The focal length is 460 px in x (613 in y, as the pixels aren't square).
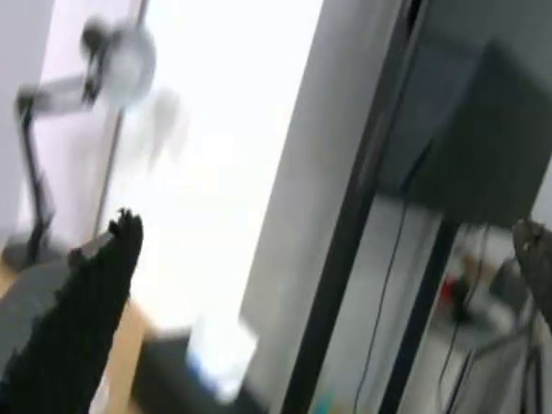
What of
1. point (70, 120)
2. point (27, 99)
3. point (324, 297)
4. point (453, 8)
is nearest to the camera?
point (453, 8)

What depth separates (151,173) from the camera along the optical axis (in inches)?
42.16

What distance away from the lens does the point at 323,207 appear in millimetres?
934

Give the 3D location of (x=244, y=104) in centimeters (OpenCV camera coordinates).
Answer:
(-6.0, -14.7, 88.5)

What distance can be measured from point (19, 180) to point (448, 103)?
4.117 feet

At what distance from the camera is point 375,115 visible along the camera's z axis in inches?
31.21

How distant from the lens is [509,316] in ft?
6.473

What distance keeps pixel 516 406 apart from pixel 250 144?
2.344m

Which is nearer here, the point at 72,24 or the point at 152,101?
the point at 152,101

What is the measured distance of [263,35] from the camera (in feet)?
2.837

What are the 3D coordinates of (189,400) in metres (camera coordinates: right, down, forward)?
(-0.132, 0.221, 0.690)

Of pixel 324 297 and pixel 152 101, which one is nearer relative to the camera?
pixel 324 297

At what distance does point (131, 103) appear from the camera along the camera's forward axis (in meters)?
0.921

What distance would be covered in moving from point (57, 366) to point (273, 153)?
29.51 inches

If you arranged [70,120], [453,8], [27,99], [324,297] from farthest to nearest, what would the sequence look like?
[70,120] → [27,99] → [324,297] → [453,8]

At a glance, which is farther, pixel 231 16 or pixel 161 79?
pixel 161 79

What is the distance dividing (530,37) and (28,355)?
3.657ft

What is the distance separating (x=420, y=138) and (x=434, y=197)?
14.0cm

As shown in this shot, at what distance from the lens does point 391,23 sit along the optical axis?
0.906m

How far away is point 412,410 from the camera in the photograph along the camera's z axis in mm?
1698

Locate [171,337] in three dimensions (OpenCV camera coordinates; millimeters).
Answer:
(-185, 174, 807)

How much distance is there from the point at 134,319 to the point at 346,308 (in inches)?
19.53

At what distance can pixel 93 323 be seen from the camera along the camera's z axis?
3.85 inches
